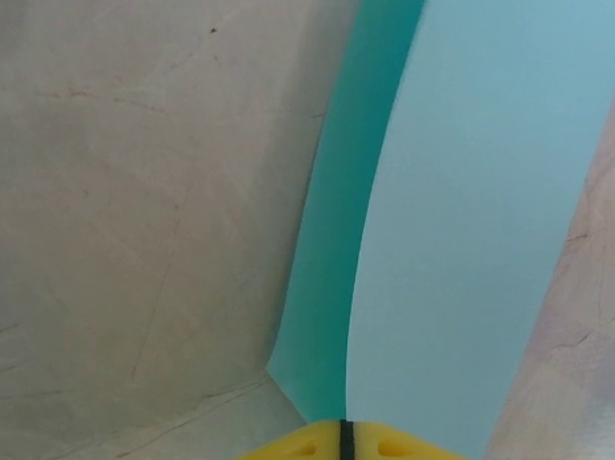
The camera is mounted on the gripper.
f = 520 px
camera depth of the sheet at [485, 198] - 11.4 cm.
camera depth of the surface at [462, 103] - 10.0 cm.
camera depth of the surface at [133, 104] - 7.5 cm.
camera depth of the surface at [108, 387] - 8.8 cm.
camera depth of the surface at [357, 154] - 9.2 cm.
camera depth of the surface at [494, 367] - 14.5 cm.
